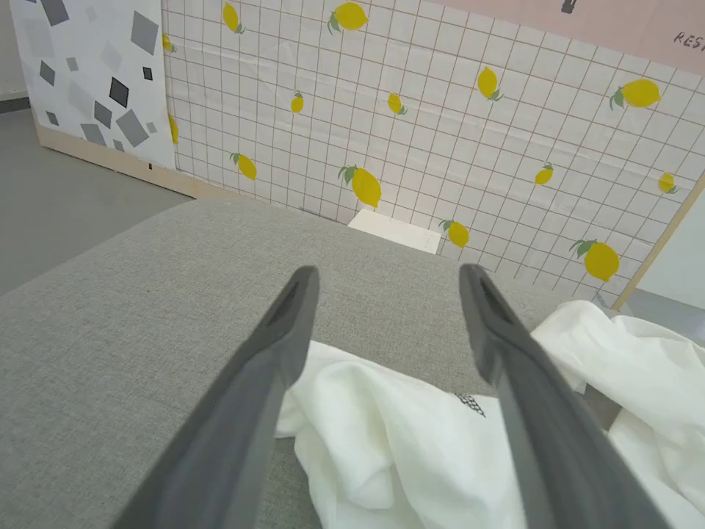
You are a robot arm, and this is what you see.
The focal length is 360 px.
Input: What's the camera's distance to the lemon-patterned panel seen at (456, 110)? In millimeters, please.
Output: 754 mm
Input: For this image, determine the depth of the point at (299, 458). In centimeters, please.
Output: 18.1 cm
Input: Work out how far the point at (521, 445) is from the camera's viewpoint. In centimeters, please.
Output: 6.7 cm
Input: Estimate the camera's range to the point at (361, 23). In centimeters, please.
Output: 72.7 cm
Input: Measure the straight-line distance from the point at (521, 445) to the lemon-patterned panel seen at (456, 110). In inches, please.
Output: 31.7 in
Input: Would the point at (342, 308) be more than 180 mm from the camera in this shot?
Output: Yes
